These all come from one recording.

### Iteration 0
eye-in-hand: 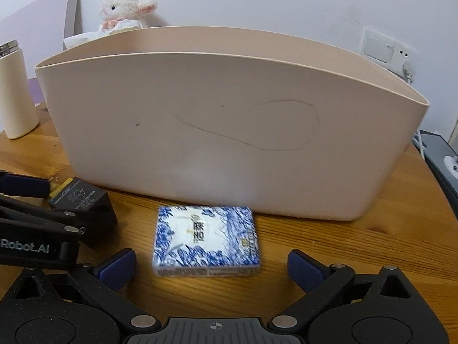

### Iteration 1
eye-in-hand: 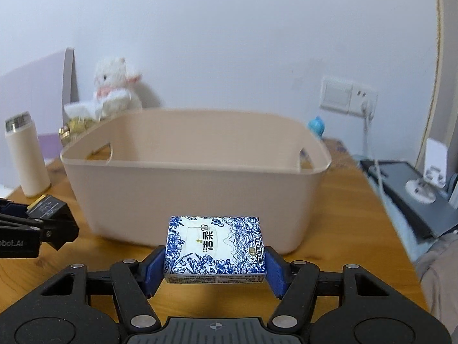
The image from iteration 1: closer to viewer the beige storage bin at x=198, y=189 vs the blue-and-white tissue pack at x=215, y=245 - the blue-and-white tissue pack
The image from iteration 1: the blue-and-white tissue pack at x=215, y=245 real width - 2.2in
